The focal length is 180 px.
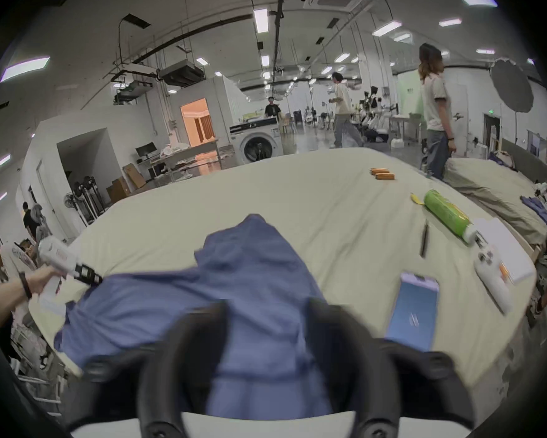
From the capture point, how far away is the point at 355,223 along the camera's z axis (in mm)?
375

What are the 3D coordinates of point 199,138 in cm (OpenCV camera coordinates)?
(-315.3, -346.9, 665.8)

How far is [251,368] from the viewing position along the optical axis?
16.1 centimetres

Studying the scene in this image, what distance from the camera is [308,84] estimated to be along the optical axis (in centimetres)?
673.3

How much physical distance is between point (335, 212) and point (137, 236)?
2.213 feet

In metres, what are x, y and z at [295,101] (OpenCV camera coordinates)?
(1.056, -5.536, 7.159)

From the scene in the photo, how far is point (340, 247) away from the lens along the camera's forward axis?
0.322 meters

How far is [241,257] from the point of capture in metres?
0.342

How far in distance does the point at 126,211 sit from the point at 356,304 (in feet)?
3.917

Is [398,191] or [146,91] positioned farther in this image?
[146,91]

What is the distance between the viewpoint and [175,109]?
555.3 cm

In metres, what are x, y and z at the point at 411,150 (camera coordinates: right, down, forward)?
(3.244, -1.636, 3.149)

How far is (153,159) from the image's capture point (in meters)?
5.113

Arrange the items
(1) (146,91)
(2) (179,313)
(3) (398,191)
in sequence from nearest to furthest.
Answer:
(2) (179,313) → (3) (398,191) → (1) (146,91)

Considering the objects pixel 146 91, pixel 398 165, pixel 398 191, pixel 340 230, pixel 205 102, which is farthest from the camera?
pixel 205 102

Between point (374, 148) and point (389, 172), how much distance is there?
3.720m

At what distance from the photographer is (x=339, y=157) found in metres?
0.853

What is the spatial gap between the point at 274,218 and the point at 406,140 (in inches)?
221.92

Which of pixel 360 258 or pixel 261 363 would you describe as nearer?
pixel 261 363

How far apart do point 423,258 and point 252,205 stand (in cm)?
46.7

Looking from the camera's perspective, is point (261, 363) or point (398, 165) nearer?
point (261, 363)

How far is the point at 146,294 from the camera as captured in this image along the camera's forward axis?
11.52 inches

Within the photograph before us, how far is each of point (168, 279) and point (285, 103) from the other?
8.917 metres
